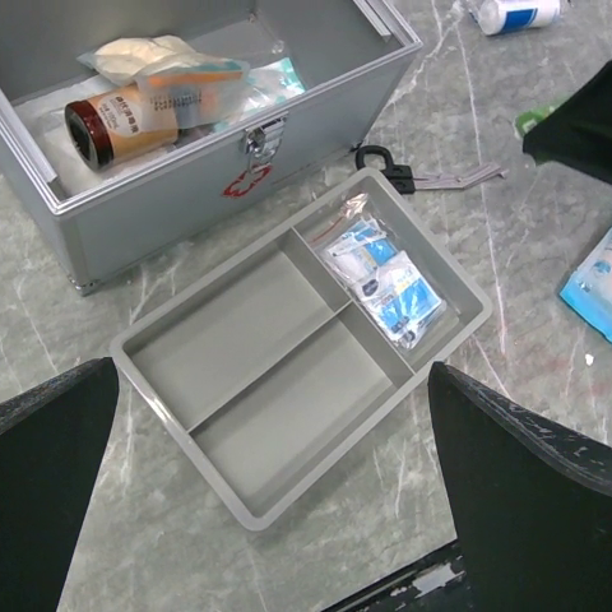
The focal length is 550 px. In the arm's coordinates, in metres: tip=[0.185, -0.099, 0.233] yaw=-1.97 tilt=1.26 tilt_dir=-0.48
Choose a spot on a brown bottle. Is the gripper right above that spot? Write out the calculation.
Brown bottle: pixel (120, 128)
Going straight down, the gripper lands at: (199, 450)
Error right in the image: about -0.067 m
Error up in the image: about 0.194 m
Image right, in the arm's axes = (cos(yaw), sin(yaw)) = (cos(-1.97), sin(-1.97)) = (-0.389, -0.921)
Image up, in the arm's axes = (-sin(yaw), cos(yaw)) = (0.921, -0.389)
Move = error right * image right + error up * image up = -0.067 * (-0.389, -0.921) + 0.194 * (0.921, -0.389) = (0.205, -0.014) m
New position = tip + move = (0.185, -0.099) + (0.205, -0.014) = (0.390, -0.113) m
Distance to move = sqrt(0.205^2 + (-0.014)^2) = 0.205 m
Lined up (within 0.02 m)? 0.205 >= 0.02, so no
